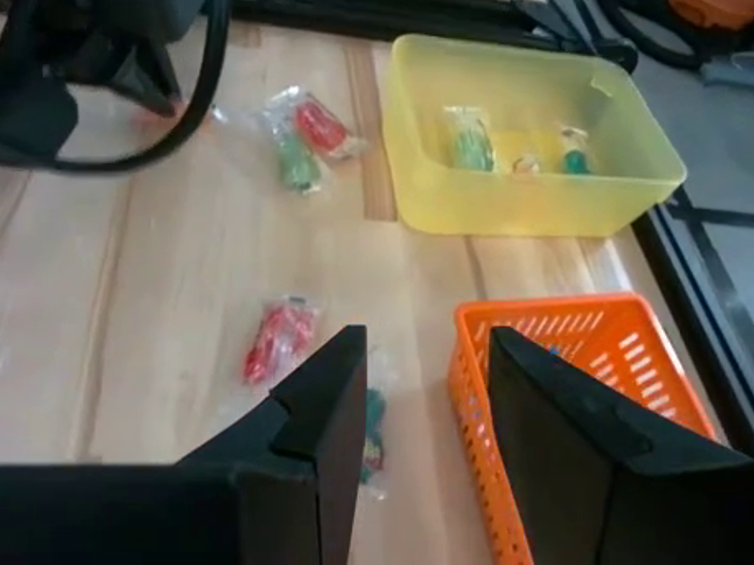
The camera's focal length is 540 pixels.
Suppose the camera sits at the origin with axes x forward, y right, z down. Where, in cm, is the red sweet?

[27.7, -5.8, 3.7]

